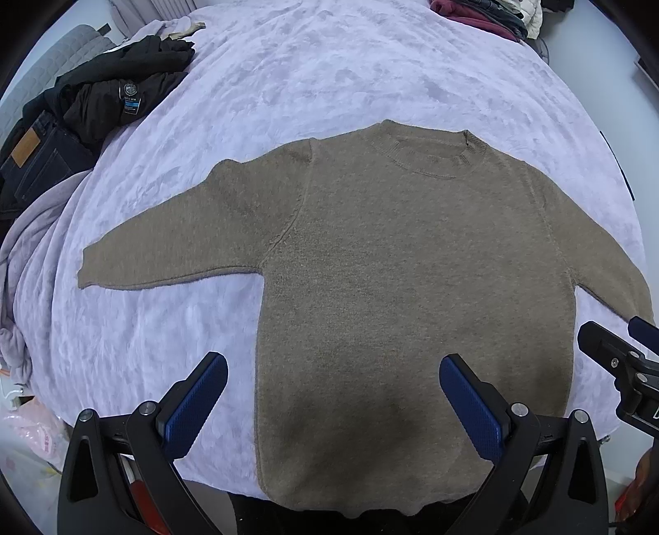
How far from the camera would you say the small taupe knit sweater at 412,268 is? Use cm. 26.5
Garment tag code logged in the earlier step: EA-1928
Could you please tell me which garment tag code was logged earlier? The garment tag code logged earlier was EA-1928.
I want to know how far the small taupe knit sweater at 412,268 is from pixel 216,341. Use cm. 23.9
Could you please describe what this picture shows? A brownish knit sweater is laid out on a pale lavender cover, with black grippers with blue pads at the lower edge and right side and other clothes piled near the top corners.
